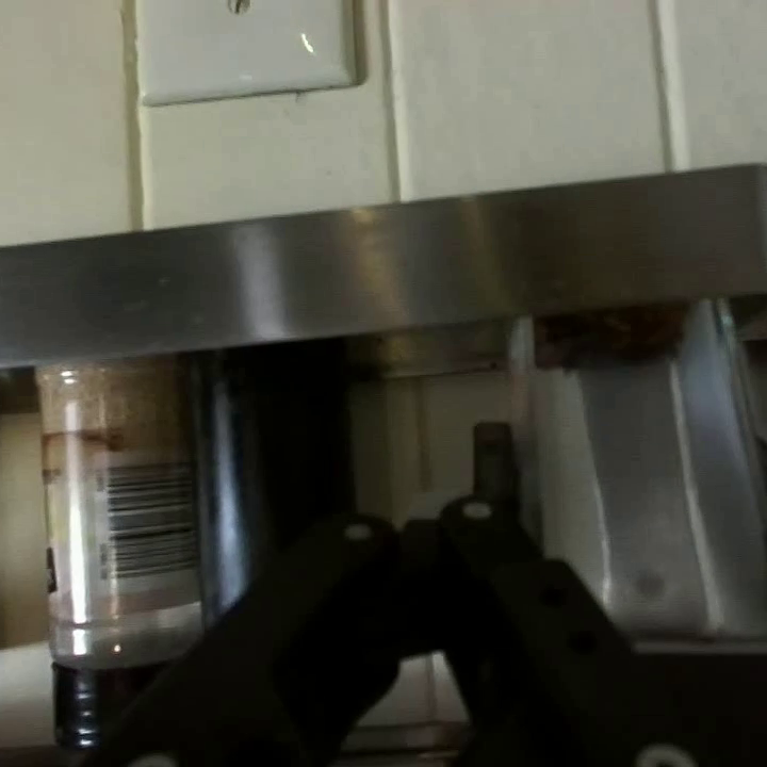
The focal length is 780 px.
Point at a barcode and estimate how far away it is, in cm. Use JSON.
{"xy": [149, 515], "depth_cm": 19.8}
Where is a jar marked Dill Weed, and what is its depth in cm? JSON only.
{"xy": [126, 621], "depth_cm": 19.4}
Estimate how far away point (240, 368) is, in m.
0.179
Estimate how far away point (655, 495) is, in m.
0.149
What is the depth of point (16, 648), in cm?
24.0
